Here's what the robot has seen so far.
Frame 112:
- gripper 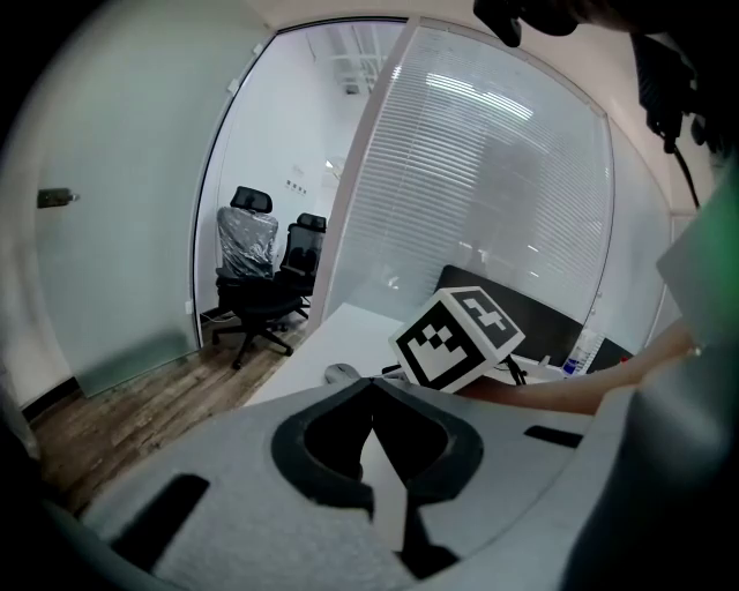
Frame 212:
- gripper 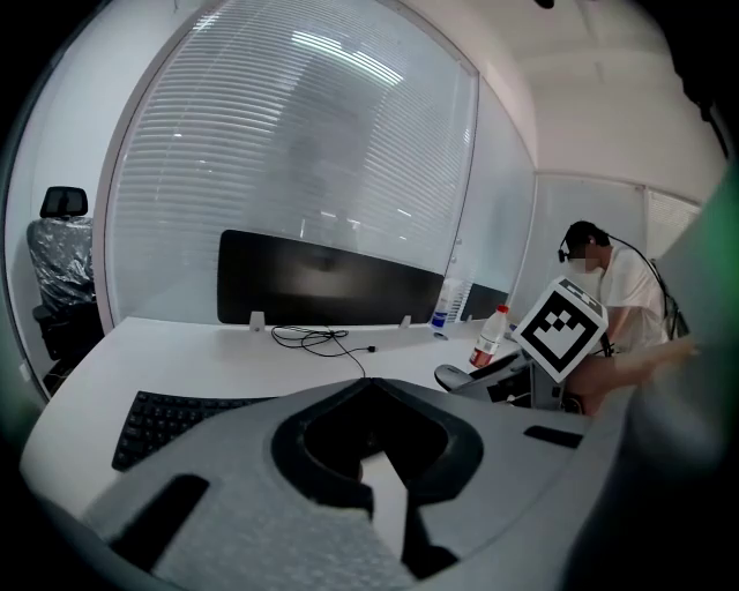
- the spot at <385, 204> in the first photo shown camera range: 57.9 centimetres
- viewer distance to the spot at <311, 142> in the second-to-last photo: 183.0 centimetres
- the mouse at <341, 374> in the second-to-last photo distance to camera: 28.8 centimetres
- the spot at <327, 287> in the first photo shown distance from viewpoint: 65.6 centimetres
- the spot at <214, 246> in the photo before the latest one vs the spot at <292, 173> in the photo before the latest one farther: the spot at <292, 173> in the photo before the latest one
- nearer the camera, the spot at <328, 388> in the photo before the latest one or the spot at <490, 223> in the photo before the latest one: the spot at <328, 388> in the photo before the latest one
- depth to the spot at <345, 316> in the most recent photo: 55.4 centimetres
